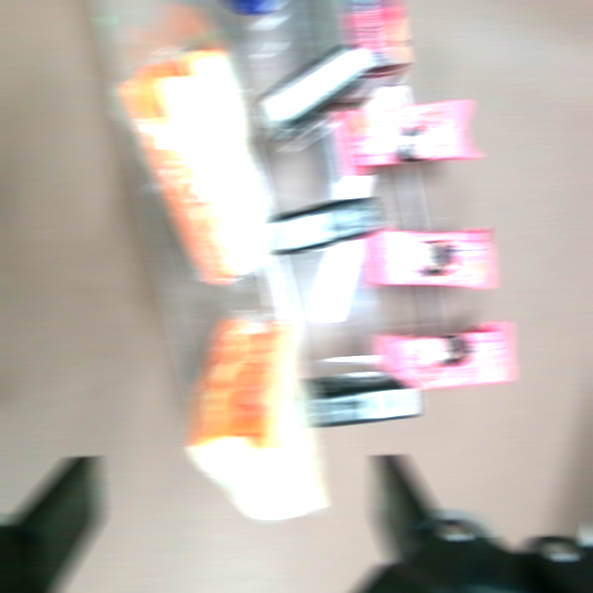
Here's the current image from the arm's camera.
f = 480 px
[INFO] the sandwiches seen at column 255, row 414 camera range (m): 0.248
